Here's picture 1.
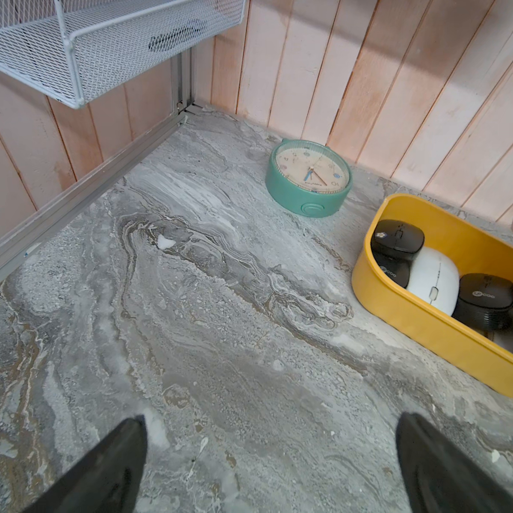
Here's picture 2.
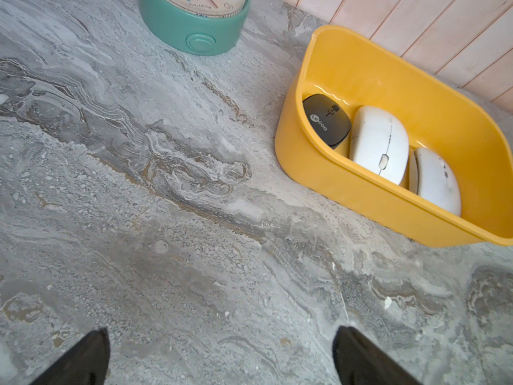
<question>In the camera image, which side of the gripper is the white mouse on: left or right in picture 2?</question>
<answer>Right.</answer>
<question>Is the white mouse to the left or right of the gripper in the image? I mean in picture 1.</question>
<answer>Right.</answer>
